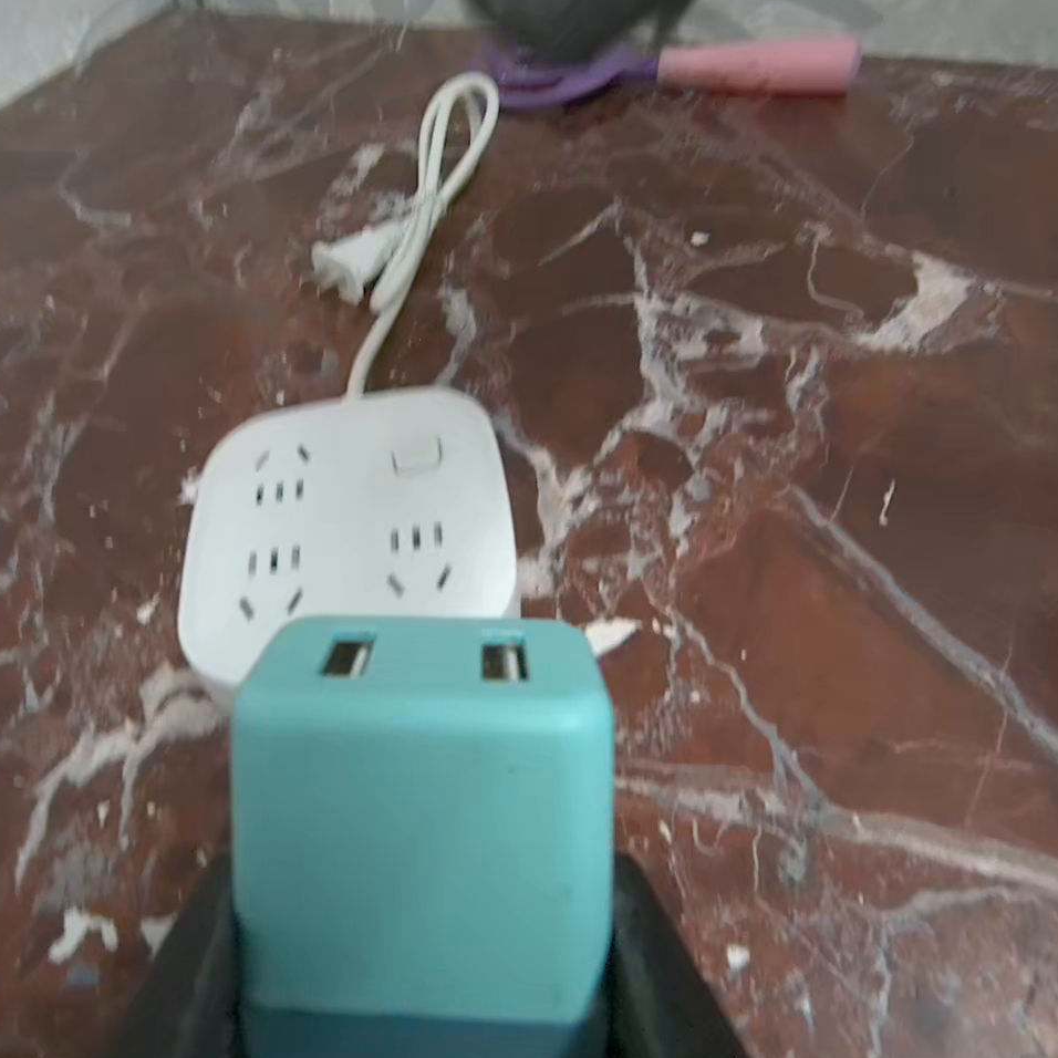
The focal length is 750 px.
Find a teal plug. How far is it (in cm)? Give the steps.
Pixel: (419, 737)
Endpoints: (234, 866), (612, 866)
Apparent size = 612 - 234 = 378 px
Actual size: about 3.9 cm
Depth = focal length * actual size / apparent size = 750 * 3.9 / 378 = 7.7 cm
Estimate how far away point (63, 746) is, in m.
0.222
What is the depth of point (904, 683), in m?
0.201
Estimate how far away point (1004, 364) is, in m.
0.267
